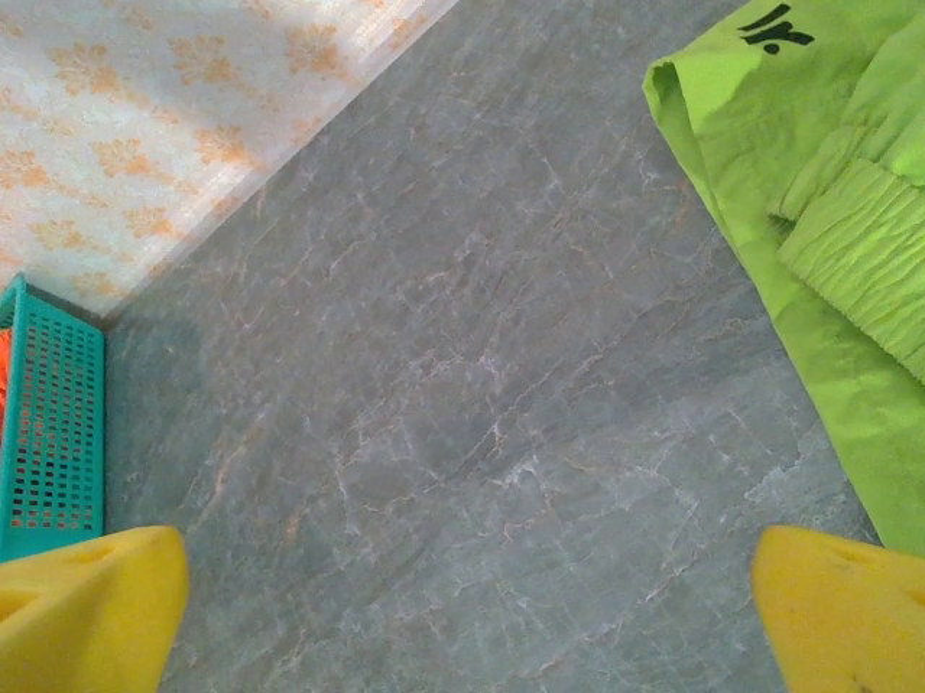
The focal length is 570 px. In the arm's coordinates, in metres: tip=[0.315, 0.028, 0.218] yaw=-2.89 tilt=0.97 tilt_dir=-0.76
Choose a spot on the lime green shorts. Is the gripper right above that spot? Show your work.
Lime green shorts: pixel (853, 230)
Spot straight below the gripper: (753, 535)
Offset right in the image ≈ 0.061 m
Offset up in the image ≈ 0.108 m
Image right, in the arm's axes = (cos(yaw), sin(yaw)) = (cos(-2.89), sin(-2.89)) = (-0.969, -0.249)
Image up, in the arm's axes = (-sin(yaw), cos(yaw)) = (0.249, -0.969)
Move = offset right * image right + offset up * image up = 0.061 * (-0.969, -0.249) + 0.108 * (0.249, -0.969) = (-0.032, -0.120) m
Goal = tip + move = (0.315, 0.028) + (-0.032, -0.120) = (0.283, -0.092) m
Length of the move = sqrt((-0.032)^2 + (-0.120)^2) = 0.124 m
Lined up (within 0.02 m)? 0.124 >= 0.02, so no
